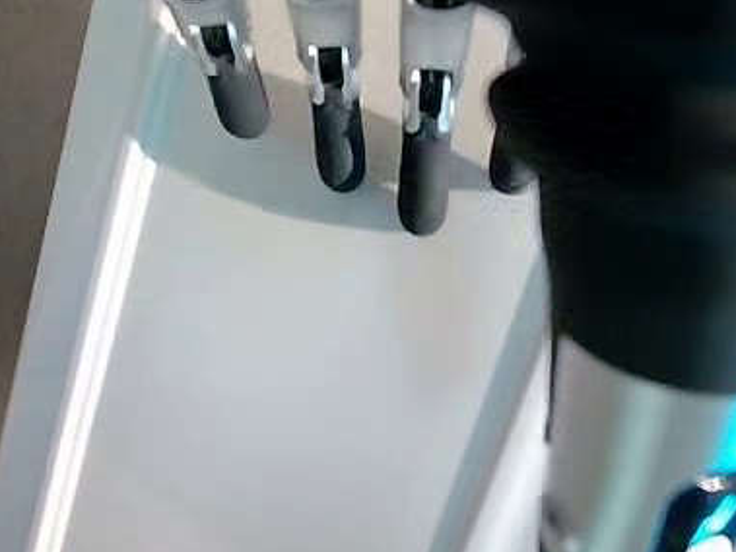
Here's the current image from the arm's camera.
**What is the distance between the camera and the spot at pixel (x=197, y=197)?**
20.0 cm

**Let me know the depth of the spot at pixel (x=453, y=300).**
17.4 cm

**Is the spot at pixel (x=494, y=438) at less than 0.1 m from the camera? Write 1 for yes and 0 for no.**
0

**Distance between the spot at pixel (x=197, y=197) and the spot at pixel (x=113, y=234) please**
3.2 cm

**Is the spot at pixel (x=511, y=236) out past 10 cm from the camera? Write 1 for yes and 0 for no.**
1

